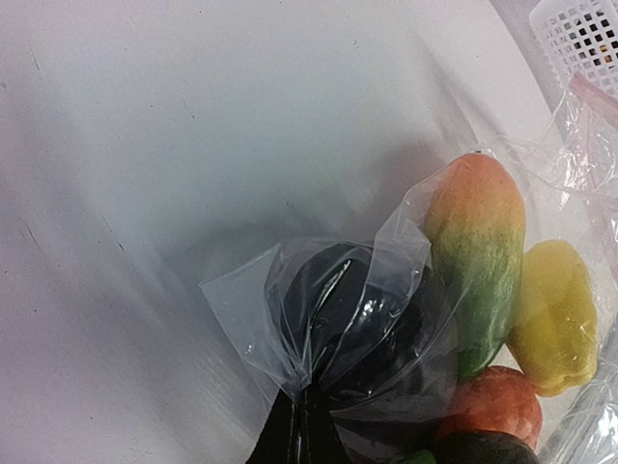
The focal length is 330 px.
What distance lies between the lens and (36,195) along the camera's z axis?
0.396 feet

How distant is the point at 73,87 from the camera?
126 millimetres

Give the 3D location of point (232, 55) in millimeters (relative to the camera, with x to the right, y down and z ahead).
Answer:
(-35, -88, 152)

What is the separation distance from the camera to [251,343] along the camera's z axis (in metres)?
0.15

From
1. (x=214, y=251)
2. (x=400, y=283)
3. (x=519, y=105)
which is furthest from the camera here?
(x=519, y=105)

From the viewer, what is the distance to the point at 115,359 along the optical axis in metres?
0.13

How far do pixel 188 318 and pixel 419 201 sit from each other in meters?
0.14

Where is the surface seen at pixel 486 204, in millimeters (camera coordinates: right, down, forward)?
(91, -11, 143)

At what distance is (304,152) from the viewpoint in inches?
6.41

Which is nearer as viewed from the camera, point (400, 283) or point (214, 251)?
point (400, 283)

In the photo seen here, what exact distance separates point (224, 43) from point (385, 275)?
138 millimetres

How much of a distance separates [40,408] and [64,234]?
0.311 ft

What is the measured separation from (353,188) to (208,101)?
87 millimetres

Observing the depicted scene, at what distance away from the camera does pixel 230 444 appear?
5.75 inches

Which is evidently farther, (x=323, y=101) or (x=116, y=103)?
(x=323, y=101)

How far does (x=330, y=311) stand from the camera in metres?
0.11

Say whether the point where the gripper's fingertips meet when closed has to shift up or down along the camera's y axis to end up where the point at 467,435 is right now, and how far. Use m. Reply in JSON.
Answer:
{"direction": "down", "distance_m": 0.051}

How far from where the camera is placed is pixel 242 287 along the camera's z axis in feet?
0.49

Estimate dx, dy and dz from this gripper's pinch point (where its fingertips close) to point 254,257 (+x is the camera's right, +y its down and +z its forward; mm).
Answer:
(-21, -38, 60)

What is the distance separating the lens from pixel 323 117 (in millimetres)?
167

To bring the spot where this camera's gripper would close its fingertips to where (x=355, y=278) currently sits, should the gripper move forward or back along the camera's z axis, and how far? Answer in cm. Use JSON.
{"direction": "forward", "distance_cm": 2.2}

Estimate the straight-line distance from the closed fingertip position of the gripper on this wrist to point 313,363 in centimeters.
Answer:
1.1

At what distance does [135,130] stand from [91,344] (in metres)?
0.10

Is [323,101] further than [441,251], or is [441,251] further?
[323,101]

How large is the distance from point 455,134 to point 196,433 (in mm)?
236

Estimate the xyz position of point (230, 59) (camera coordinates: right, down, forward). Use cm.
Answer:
(-3.5, -8.5, 15.1)

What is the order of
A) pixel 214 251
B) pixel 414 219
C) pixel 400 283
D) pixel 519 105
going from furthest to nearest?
pixel 519 105, pixel 414 219, pixel 214 251, pixel 400 283
